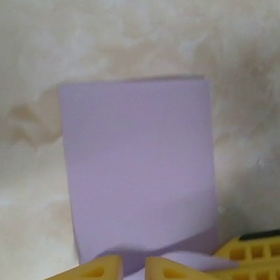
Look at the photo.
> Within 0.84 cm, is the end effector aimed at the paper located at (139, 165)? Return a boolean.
false
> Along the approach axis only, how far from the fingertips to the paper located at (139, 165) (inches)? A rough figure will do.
4 in
